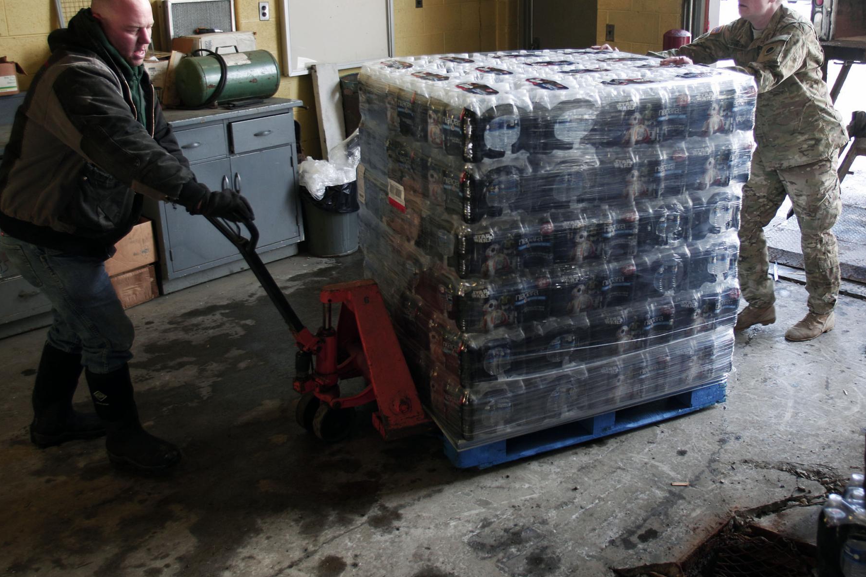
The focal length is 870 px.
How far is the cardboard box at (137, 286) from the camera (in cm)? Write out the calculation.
Edges: (116, 293), (157, 280)
Real span ≈ 28.0 cm
Apparent span = √((157 - 116)² + (293 - 280)²) = 43 px
Depth = focal length · real span / apparent span = 870 · 28.0 / 43 = 566.5 cm
